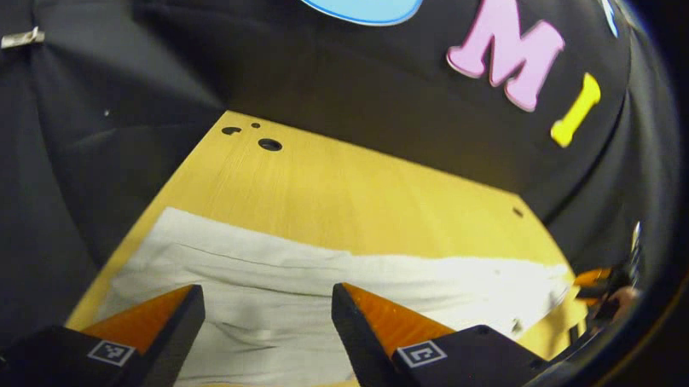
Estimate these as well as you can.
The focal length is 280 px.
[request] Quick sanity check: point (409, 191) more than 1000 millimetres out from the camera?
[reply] No.
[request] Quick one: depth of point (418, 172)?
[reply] 720 millimetres.
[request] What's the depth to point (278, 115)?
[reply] 634 millimetres.
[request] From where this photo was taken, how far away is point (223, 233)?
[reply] 313 millimetres.
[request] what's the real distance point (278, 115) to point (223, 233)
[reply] 425 millimetres.
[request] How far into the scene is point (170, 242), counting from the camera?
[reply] 259 millimetres.
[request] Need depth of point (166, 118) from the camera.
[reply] 544 millimetres.
